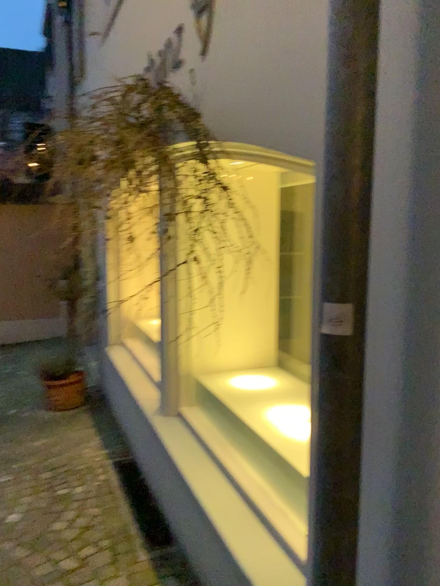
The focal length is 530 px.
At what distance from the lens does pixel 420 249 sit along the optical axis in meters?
0.88

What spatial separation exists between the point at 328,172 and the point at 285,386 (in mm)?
1745

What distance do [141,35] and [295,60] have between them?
204 centimetres

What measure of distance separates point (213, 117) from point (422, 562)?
147 centimetres

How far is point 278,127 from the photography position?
1288 millimetres

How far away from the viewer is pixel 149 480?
9.77 feet

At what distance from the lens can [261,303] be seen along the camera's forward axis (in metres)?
2.76

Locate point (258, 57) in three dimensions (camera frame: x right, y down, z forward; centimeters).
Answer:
(11, -66, 147)

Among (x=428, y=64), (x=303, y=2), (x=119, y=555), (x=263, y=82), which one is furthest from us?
(x=119, y=555)

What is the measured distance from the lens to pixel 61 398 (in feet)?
14.5

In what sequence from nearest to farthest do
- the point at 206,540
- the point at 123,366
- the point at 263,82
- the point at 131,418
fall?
the point at 263,82
the point at 206,540
the point at 131,418
the point at 123,366

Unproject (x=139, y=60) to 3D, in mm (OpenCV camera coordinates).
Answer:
(-424, -1220, 2730)

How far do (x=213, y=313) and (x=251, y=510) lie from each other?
1.10 m

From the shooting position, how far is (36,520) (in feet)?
8.86

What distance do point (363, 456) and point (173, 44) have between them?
6.01ft

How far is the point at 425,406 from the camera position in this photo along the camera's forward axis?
88 centimetres

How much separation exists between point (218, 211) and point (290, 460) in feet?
3.06

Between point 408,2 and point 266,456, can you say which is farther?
point 266,456

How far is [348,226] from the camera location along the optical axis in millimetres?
828

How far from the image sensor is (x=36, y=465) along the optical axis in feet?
11.1

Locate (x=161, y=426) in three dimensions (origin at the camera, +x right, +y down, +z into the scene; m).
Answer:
(-0.30, 0.67, 2.67)

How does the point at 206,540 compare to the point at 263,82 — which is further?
the point at 206,540

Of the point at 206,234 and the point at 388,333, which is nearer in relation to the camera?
the point at 388,333
